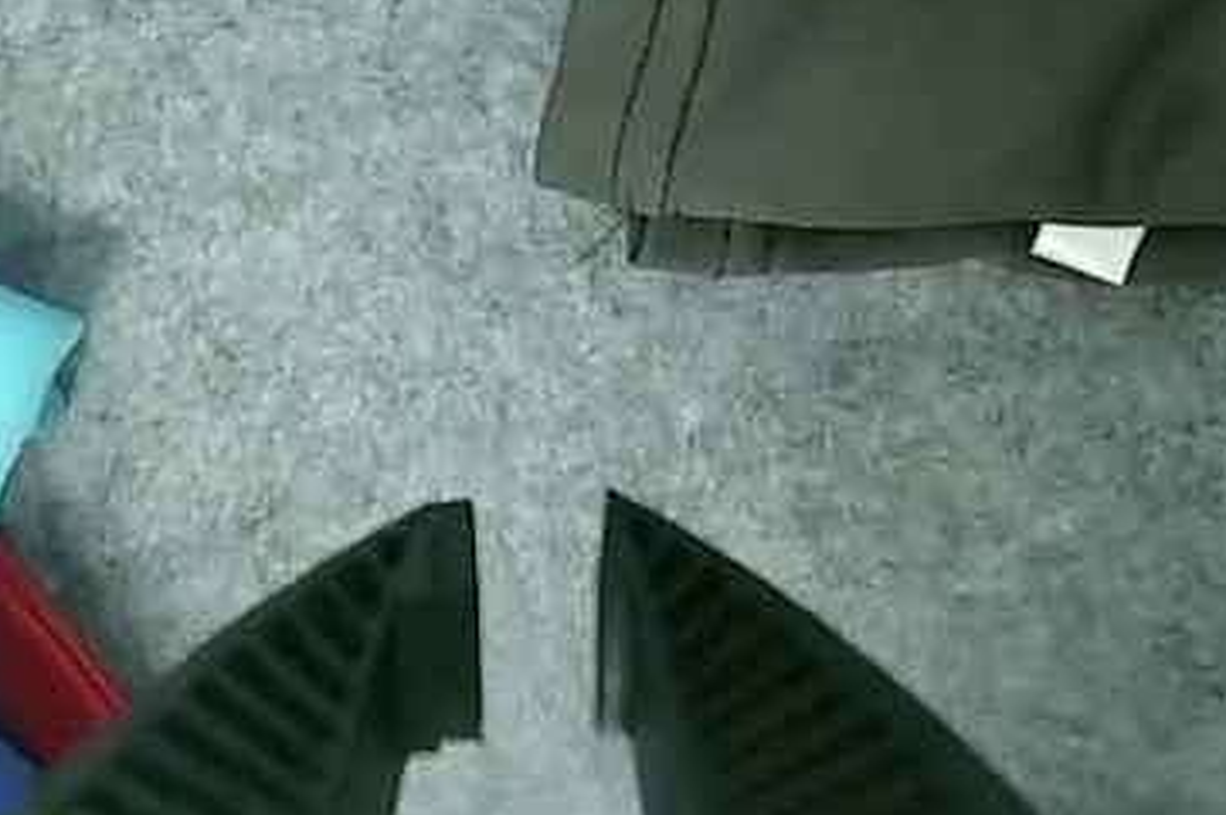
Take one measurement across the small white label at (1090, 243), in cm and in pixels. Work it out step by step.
Actual span ≈ 1.4 cm
Opposite edges: (1041, 227), (1131, 257)
Span in pixels = √((1131 − 1041)² + (257 − 227)²) = 95 px
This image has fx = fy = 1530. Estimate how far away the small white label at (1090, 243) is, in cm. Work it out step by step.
Depth = focal length × actual span ÷ span in pixels = 1530 × 1.4 ÷ 95 = 22.5 cm
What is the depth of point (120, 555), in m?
0.235
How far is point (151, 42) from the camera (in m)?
0.216
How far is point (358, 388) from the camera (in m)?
0.228
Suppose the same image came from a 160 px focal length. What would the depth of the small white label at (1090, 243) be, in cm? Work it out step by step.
Depth = focal length × actual span ÷ span in pixels = 160 × 1.4 ÷ 95 = 2.4 cm
